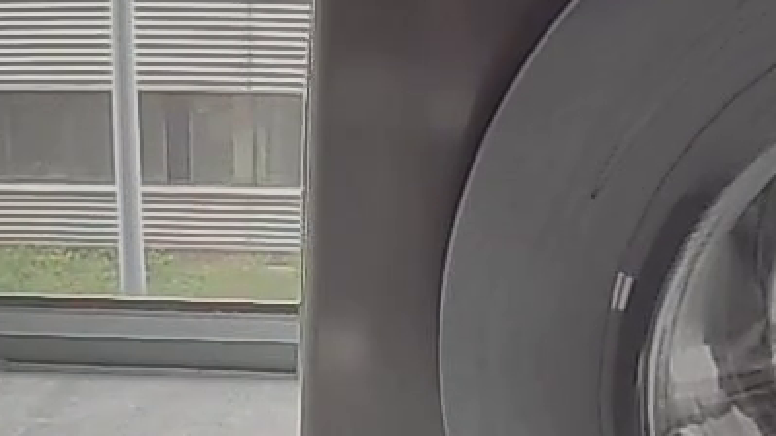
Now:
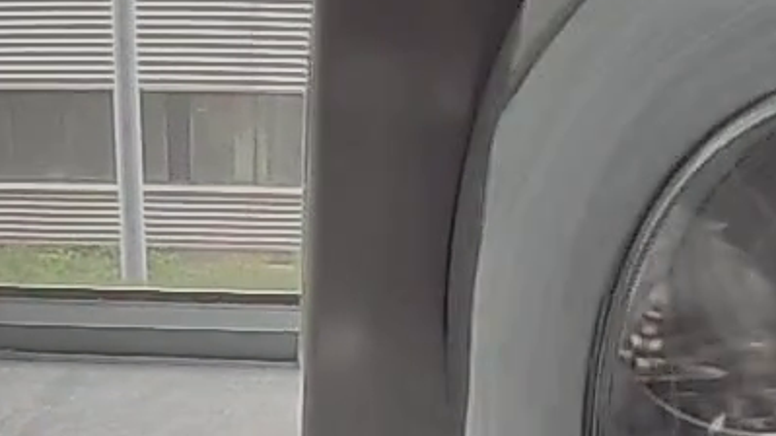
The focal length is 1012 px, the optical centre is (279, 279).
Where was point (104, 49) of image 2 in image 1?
[102, 50]
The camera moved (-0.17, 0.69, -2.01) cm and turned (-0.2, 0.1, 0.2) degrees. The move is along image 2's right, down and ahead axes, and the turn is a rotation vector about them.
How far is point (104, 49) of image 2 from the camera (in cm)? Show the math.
In image 1: (102, 50)
Lens distortion: small
With the camera's turn undone = (102, 50) rotated by (0.2, -0.1, -0.2) degrees = (99, 47)
Disparity in x = 99 - 104 = -5 px, too small to triangulate
Depth ≈ 120.4 cm
